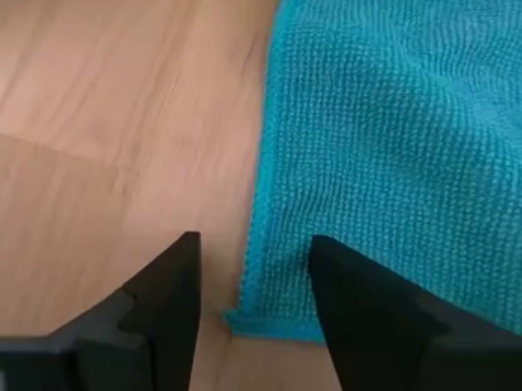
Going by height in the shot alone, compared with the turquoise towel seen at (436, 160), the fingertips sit lower.
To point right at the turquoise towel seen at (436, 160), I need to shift 0.048 m to the right and 0.026 m up.
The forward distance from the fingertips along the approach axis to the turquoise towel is 0.008 m.
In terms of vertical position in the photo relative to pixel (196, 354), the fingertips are further up.
